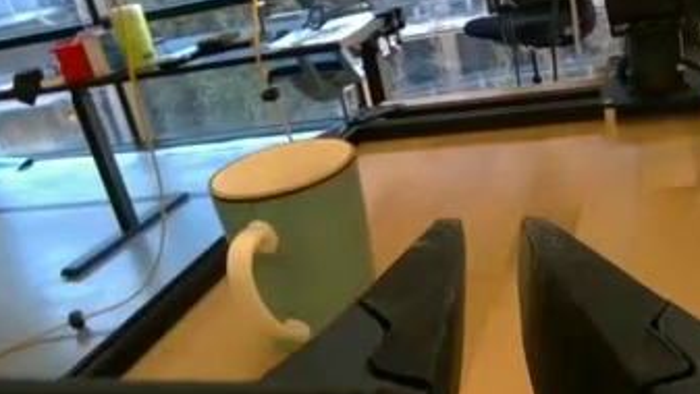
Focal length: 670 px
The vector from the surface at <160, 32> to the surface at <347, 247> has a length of 384 centimeters.
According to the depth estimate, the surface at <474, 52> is 341 centimeters from the camera.
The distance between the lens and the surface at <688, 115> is 68 centimeters.
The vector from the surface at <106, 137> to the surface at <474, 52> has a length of 181 centimeters.
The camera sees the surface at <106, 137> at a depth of 309 centimeters.
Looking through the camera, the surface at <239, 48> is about 231 centimeters away.
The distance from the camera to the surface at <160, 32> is 398 centimeters.
